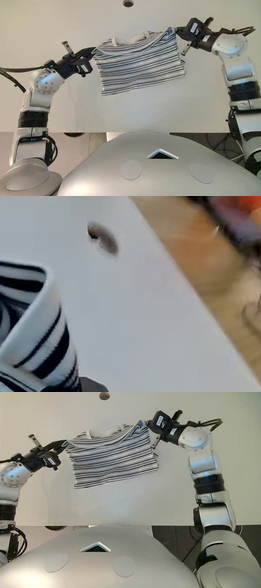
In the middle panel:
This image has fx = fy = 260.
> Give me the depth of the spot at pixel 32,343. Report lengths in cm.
6.9 cm
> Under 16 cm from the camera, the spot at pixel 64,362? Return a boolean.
true
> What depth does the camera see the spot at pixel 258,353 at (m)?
0.405 m
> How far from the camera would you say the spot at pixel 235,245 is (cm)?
67.0 cm
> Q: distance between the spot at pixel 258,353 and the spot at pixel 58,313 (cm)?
39.6 cm
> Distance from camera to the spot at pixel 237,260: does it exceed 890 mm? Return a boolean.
false
